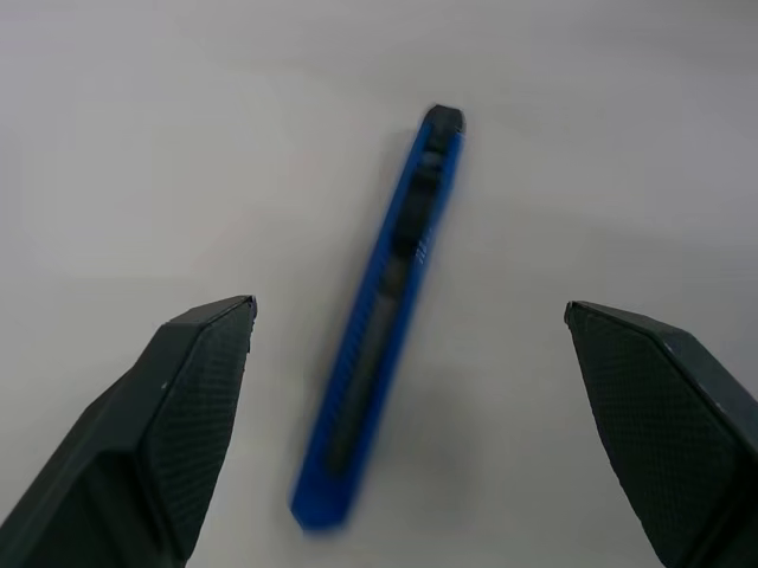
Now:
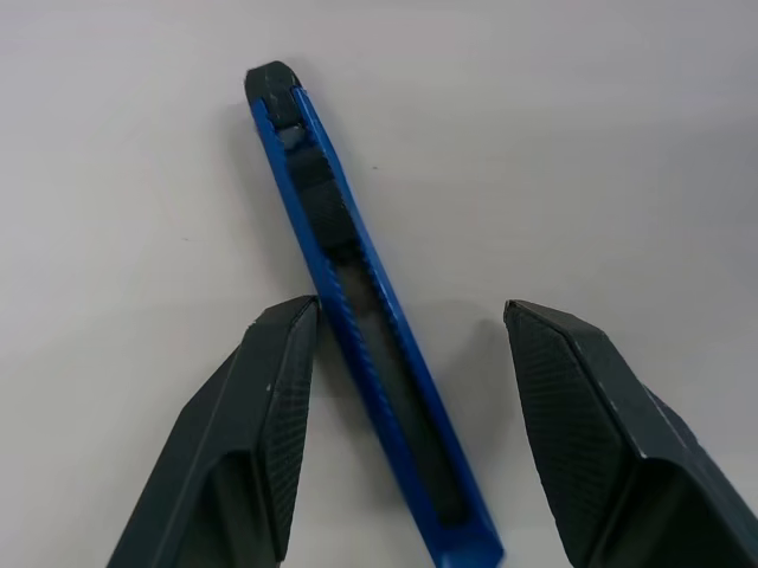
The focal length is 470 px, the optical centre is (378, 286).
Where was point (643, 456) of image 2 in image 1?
on the gripper
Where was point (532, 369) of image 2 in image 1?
on the gripper
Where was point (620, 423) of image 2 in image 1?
on the gripper
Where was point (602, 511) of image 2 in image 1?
on the gripper
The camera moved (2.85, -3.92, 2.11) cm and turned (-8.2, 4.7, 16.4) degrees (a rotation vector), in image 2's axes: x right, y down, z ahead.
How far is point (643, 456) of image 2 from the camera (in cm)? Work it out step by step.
In image 1: it moves with the camera, so can't triangulate
Depth ≈ 5.8 cm
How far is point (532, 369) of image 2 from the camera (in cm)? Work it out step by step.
In image 1: it moves with the camera, so can't triangulate
Depth ≈ 8.9 cm
